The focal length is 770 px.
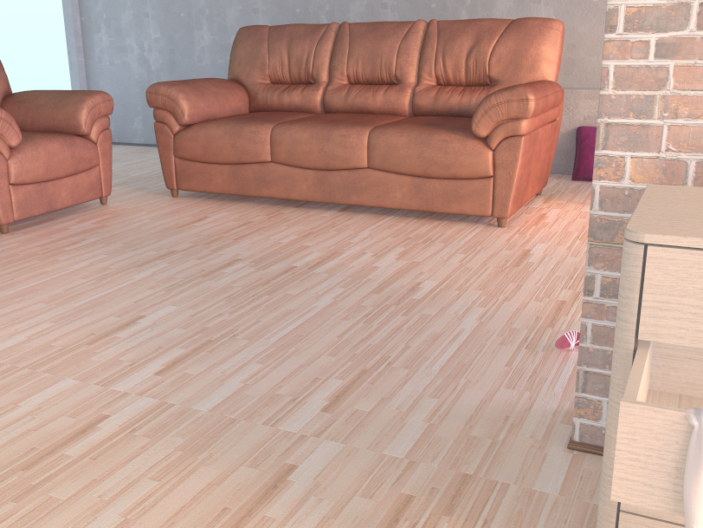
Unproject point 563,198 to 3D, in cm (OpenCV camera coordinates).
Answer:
(116, -36, 428)

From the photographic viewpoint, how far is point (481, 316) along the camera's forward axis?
2529 mm

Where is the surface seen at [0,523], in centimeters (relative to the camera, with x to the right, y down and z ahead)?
(-68, 50, 146)

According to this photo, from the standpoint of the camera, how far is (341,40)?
4538 millimetres

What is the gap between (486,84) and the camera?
4.23 metres

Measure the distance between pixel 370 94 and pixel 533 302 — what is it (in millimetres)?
2107

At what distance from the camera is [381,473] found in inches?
64.0

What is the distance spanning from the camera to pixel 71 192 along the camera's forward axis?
399 cm

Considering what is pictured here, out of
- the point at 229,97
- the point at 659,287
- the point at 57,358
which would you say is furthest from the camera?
the point at 229,97

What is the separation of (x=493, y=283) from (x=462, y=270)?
0.18 meters

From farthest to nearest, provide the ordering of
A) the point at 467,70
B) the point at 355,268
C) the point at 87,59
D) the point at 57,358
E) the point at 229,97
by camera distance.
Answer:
1. the point at 87,59
2. the point at 229,97
3. the point at 467,70
4. the point at 355,268
5. the point at 57,358

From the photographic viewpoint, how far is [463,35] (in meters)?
4.24

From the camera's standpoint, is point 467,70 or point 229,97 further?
point 229,97

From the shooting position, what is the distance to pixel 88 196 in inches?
162

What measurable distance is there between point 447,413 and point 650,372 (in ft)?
2.20

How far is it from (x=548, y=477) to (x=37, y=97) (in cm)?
362

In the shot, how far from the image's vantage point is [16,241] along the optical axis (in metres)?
3.51

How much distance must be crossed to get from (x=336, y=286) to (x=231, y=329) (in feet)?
1.77

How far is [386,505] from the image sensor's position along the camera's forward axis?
4.98ft

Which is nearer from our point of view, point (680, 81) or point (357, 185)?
point (680, 81)

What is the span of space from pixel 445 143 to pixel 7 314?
207cm

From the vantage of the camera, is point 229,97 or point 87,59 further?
point 87,59

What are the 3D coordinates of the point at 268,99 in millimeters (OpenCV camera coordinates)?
(-503, -1000, 4648)
